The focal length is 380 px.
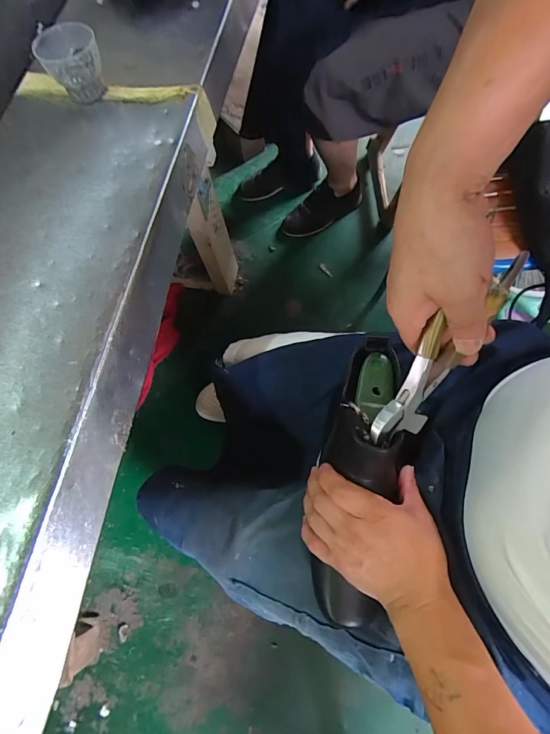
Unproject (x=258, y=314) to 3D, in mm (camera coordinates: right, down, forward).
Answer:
(-48, -157, 1129)

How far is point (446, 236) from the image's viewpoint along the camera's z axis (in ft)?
0.724

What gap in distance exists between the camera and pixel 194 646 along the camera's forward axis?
2.864 ft

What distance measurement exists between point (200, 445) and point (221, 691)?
0.563 metres

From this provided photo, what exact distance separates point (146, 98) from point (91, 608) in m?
1.053

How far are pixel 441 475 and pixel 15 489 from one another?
1.275 ft

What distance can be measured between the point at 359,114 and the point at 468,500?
791 mm

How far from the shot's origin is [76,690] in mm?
854

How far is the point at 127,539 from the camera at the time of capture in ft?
3.132

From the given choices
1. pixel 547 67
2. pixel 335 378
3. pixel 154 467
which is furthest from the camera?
pixel 154 467

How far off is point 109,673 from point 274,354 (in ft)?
2.934

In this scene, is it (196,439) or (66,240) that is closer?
(66,240)

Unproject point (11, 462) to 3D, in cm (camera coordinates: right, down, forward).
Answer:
(-21.6, 7.8, 30.8)

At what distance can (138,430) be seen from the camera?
1036mm

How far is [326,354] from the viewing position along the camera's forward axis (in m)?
0.481

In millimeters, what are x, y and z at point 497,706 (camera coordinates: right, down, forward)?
(154, 234, 260)

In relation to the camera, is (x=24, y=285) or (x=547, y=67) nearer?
(x=547, y=67)

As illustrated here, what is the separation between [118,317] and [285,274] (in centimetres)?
88.4

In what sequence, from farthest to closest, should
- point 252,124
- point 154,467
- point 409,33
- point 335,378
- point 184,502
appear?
point 252,124 > point 154,467 > point 409,33 > point 184,502 > point 335,378

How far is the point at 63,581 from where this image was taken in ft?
0.993

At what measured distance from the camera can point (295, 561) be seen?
1.416 ft

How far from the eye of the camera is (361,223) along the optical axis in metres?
1.215

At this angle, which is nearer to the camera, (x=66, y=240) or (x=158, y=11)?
(x=66, y=240)
